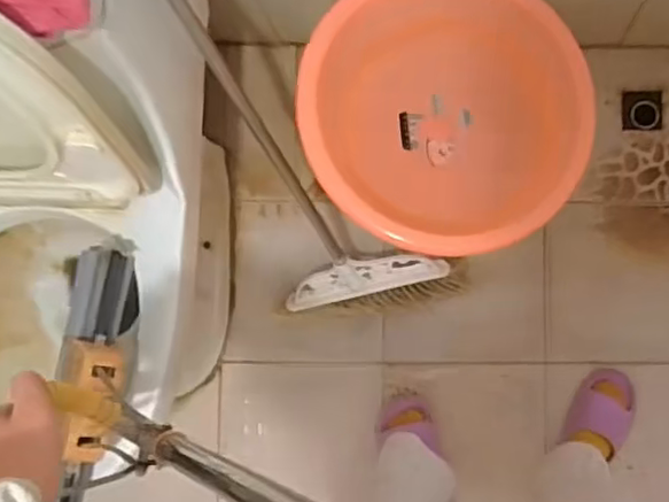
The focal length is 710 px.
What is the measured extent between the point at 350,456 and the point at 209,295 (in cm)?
37.0

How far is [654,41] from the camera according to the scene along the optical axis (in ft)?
3.808

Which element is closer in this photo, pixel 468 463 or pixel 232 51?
pixel 468 463

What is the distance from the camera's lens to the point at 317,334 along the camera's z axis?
4.105 feet

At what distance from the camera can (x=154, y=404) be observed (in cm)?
90.8

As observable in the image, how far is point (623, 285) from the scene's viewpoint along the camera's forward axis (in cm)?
118.6

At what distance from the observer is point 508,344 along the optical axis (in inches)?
46.98

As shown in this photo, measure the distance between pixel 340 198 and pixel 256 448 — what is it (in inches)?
23.72

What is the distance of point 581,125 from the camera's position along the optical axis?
0.861m

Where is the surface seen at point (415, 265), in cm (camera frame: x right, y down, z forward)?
(13.6, 2.5, 115.7)

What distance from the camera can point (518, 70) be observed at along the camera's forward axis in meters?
0.912

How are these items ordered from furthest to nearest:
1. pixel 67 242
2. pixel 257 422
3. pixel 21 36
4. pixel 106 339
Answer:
pixel 257 422 → pixel 67 242 → pixel 106 339 → pixel 21 36

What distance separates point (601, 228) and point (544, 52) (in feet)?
1.420

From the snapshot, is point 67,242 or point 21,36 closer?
point 21,36

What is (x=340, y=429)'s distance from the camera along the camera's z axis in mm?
1245

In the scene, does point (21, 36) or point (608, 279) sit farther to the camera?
point (608, 279)

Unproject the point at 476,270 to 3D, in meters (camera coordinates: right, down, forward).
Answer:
(0.246, 0.034, 1.201)

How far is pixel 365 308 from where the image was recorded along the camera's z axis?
3.952 ft

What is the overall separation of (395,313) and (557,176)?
0.441 metres

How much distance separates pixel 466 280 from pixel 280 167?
1.244 ft

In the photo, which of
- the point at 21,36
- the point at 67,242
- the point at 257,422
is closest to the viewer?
the point at 21,36

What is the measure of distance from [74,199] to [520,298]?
2.312 feet

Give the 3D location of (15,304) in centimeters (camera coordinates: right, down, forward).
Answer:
(-44.7, 8.1, 110.0)
